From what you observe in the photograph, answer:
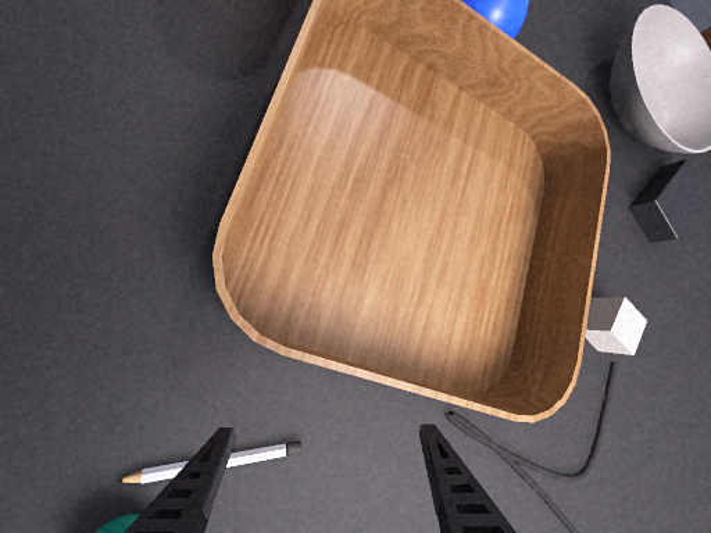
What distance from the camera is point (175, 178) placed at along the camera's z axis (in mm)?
217

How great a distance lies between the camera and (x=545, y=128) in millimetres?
316

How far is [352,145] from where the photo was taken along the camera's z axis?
262 millimetres

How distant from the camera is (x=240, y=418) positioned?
0.709 ft

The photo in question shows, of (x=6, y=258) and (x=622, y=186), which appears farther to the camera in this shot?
(x=622, y=186)

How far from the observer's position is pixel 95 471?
0.614ft

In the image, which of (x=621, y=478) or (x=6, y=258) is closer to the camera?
(x=6, y=258)

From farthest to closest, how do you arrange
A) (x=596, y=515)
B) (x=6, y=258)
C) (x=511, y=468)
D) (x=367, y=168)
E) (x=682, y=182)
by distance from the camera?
(x=682, y=182), (x=596, y=515), (x=511, y=468), (x=367, y=168), (x=6, y=258)

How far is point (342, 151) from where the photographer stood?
258mm

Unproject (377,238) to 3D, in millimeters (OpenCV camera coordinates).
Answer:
(16, -21, 261)

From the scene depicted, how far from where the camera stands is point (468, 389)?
276 mm

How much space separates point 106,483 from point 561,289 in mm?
327

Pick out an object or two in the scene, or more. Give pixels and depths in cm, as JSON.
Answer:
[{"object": "pencil", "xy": [235, 461], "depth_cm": 20.6}, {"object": "bowl", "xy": [664, 82], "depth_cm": 41.2}, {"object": "box", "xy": [668, 201], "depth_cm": 36.4}, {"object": "block", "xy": [614, 325], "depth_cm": 30.5}, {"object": "bin", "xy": [421, 208], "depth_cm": 27.8}]

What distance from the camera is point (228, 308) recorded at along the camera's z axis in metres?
0.16

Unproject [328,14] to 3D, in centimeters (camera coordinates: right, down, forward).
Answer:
(-1.9, -18.0, 24.7)

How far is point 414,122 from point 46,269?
266 mm

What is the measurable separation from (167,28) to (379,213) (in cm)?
18.5

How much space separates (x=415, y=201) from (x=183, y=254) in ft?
0.57
